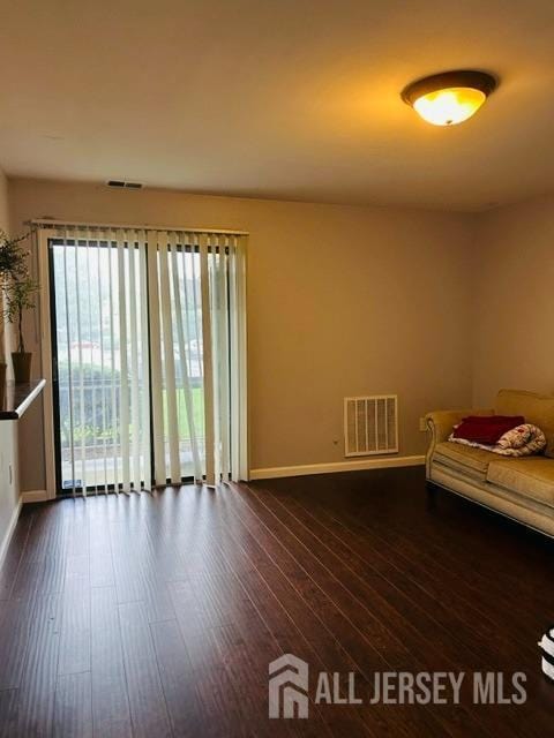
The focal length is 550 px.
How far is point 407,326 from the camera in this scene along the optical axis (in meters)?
5.47

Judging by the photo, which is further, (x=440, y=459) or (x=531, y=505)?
(x=440, y=459)

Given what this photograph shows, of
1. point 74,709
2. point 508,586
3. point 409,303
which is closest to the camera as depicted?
point 74,709

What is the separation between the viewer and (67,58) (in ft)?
7.47

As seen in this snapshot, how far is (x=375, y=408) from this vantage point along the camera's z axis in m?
5.38

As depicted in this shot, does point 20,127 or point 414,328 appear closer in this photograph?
point 20,127

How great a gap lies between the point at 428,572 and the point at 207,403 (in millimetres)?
2325

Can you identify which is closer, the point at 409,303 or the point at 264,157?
the point at 264,157

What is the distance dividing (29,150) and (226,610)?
2.98 metres

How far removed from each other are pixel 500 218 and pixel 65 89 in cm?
413

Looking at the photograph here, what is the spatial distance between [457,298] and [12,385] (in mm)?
4169

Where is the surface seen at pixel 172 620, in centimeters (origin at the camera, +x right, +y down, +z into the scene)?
(-50, 120, 263)

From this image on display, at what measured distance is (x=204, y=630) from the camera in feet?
8.37

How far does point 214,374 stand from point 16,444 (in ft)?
5.36

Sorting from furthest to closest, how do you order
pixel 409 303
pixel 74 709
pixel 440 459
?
1. pixel 409 303
2. pixel 440 459
3. pixel 74 709

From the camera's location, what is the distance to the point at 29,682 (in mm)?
2189

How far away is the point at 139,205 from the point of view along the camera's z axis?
457cm

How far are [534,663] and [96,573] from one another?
2250 millimetres

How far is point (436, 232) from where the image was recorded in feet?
18.0

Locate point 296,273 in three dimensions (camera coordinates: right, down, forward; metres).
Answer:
(0.17, -0.86, 5.02)

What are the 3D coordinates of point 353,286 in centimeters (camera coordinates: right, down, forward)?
(72, -78, 523)

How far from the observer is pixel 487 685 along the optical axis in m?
2.17

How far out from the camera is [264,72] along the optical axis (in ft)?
7.90
